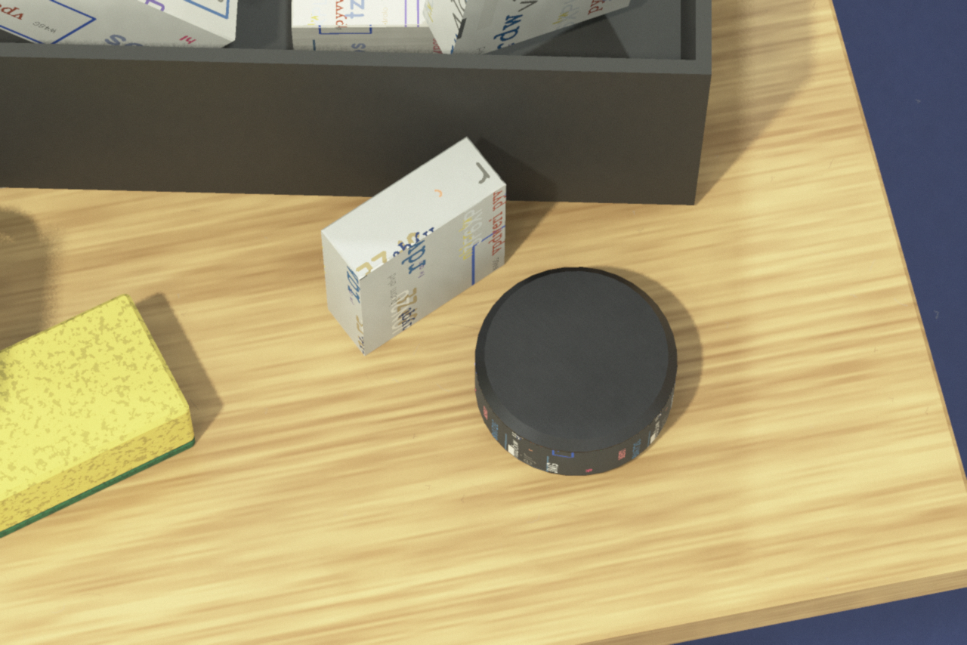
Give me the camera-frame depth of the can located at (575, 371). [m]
1.46
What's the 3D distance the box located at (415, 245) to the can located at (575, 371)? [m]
0.09
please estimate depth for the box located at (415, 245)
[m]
1.44
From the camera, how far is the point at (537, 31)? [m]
1.53
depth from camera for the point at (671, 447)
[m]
1.48
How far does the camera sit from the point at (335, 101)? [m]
1.45
